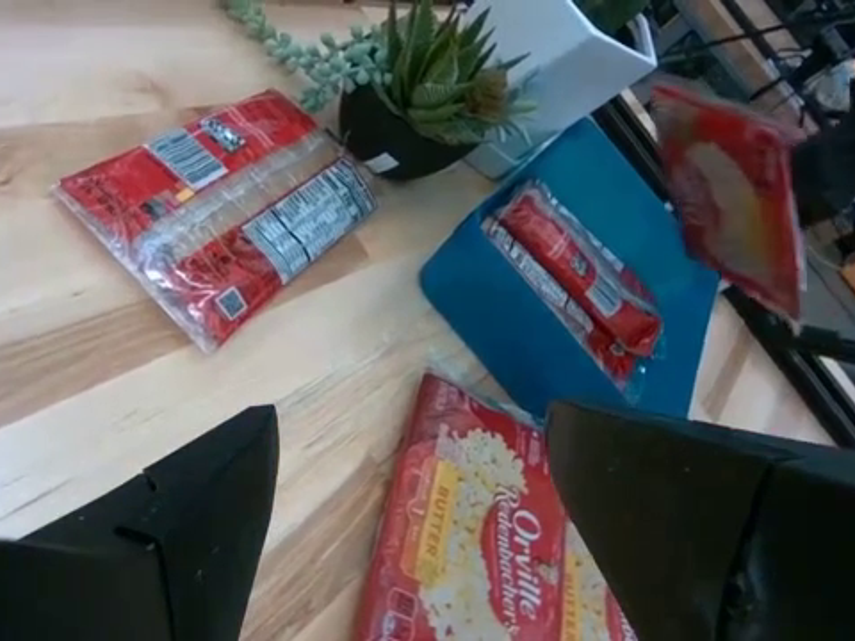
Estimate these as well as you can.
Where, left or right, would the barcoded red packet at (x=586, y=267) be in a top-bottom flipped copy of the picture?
Right

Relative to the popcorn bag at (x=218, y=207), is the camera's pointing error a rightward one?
Yes

